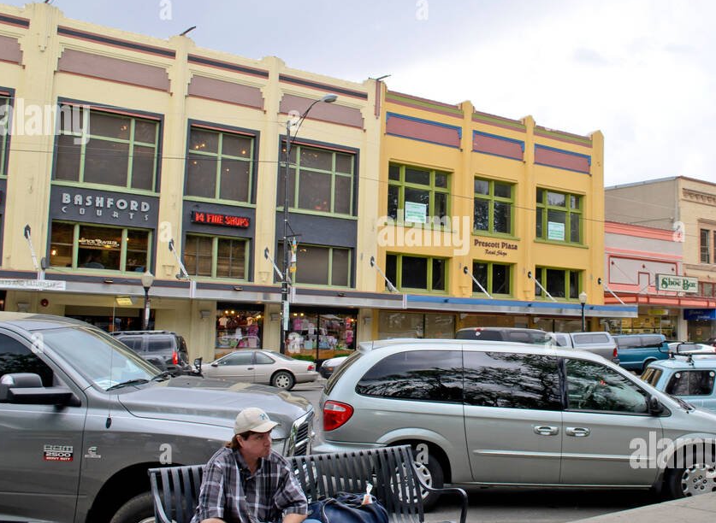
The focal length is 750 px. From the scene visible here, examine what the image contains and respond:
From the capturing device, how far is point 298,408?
23.1 feet

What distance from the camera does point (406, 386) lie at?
8.35m

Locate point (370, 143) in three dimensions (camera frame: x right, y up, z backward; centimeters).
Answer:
(59, 508, -3241)

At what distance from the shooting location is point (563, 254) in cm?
3751

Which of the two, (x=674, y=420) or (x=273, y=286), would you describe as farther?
(x=273, y=286)

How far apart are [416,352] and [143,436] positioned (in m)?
3.70

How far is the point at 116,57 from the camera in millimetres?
28010

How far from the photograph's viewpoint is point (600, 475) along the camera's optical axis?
8.02 m

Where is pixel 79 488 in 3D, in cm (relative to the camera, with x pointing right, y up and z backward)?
(-200, -164, -557)

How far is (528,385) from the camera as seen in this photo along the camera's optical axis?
8271 millimetres

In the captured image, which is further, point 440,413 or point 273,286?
point 273,286

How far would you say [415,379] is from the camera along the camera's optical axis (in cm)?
838

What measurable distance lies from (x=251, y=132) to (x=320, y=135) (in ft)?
9.73

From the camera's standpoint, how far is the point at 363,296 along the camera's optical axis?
99.5ft

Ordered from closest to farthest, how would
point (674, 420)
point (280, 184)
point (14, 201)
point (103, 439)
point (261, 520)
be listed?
1. point (261, 520)
2. point (103, 439)
3. point (674, 420)
4. point (14, 201)
5. point (280, 184)

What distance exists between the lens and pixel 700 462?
8131 mm

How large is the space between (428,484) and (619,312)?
32363 millimetres

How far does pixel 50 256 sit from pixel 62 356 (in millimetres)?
22336

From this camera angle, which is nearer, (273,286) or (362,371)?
(362,371)

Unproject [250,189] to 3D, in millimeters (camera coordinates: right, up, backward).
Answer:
(-4220, 2854, -30070)

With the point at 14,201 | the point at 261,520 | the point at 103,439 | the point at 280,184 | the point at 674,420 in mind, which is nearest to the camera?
the point at 261,520

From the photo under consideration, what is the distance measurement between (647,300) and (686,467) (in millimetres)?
33981

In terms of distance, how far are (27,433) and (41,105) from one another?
23.4m
